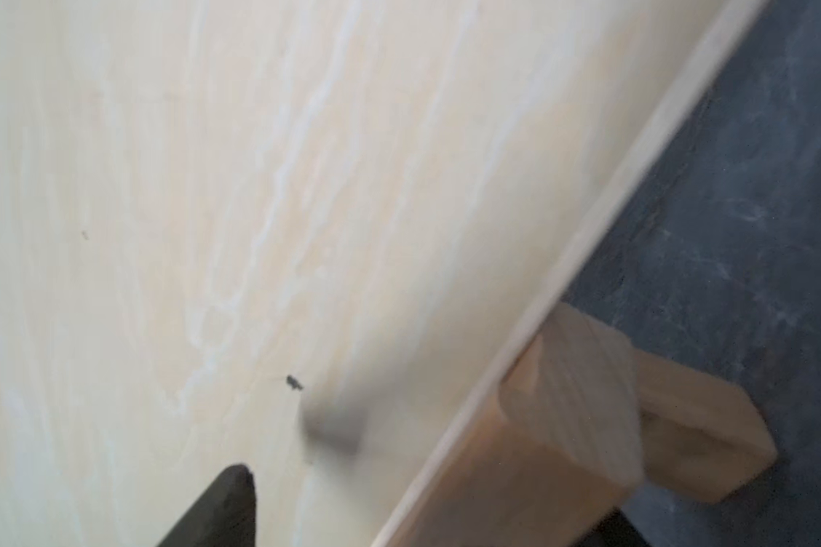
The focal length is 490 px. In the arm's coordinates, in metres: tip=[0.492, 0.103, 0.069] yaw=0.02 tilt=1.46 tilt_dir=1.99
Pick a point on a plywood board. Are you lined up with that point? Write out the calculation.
Plywood board: at (173, 102)
Spot straight below the gripper: (409, 503)
Gap right in the image ≈ 0.051 m (measured parallel to the ground, though from here the point appears left of the landing spot)
Gap up in the image ≈ 0.034 m
Image right, in the arm's axes = (cos(yaw), sin(yaw)) = (cos(0.02), sin(0.02)) = (1.000, 0.020)
Image up, in the arm's axes = (-sin(yaw), cos(yaw)) = (-0.020, 1.000)
Move = gap right · image right + gap up · image up = 0.051 · (1.000, 0.020) + 0.034 · (-0.020, 1.000) = (0.050, 0.035) m
New position = tip + move = (0.492, 0.103) + (0.050, 0.035) = (0.542, 0.138) m
Distance to move = √(0.050² + 0.035²) = 0.061 m
Lined up (within 0.02 m)? 0.061 ≥ 0.02, so no
